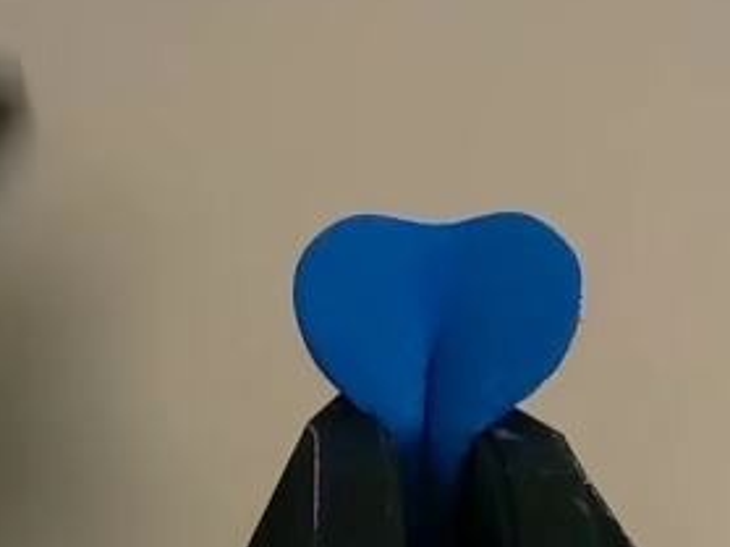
Estimate the distance between the camera and the blue eraser at pixel (435, 310). Answer in millimetres.
Answer: 116 millimeters
Distance from camera to pixel (158, 522): does it exceed 100 millimeters?
Answer: yes
Camera distance of pixel (234, 519)? Answer in millimetres.
Answer: 225 millimeters
Which would the camera see as farther away: pixel (113, 399) or pixel (414, 461)?
Answer: pixel (113, 399)
